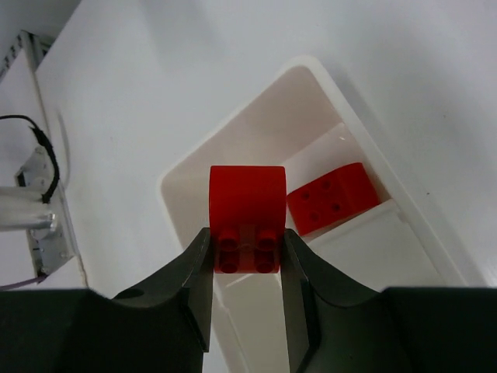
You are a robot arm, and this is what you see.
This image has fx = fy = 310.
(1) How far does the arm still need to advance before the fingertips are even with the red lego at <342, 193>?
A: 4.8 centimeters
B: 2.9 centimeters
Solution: A: 4.8 centimeters
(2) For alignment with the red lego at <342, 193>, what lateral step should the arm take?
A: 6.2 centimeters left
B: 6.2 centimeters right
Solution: B: 6.2 centimeters right
